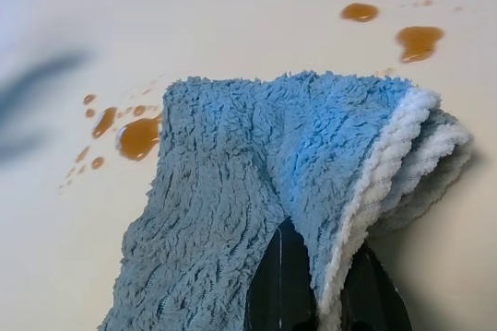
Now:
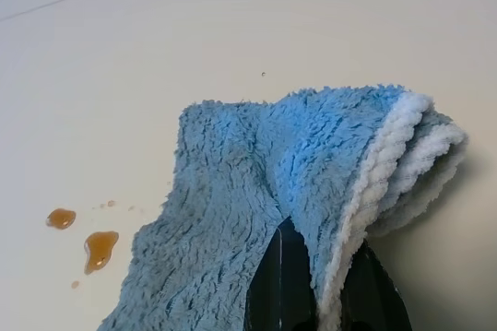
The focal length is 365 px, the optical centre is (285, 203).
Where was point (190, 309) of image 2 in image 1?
moved
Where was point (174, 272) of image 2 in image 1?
moved
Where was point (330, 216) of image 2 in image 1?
moved
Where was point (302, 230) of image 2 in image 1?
moved
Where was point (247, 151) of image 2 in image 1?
moved
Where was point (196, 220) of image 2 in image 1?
moved
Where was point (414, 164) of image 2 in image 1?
moved
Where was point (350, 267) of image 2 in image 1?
on the gripper
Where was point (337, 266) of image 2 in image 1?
moved
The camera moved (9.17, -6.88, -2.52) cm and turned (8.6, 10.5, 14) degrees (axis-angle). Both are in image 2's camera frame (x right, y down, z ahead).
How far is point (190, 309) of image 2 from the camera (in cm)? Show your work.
Same point in image 1: it moved, so can't triangulate
Estimated depth ≈ 12.5 cm
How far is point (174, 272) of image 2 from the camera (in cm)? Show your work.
Same point in image 1: it moved, so can't triangulate
Estimated depth ≈ 13.3 cm
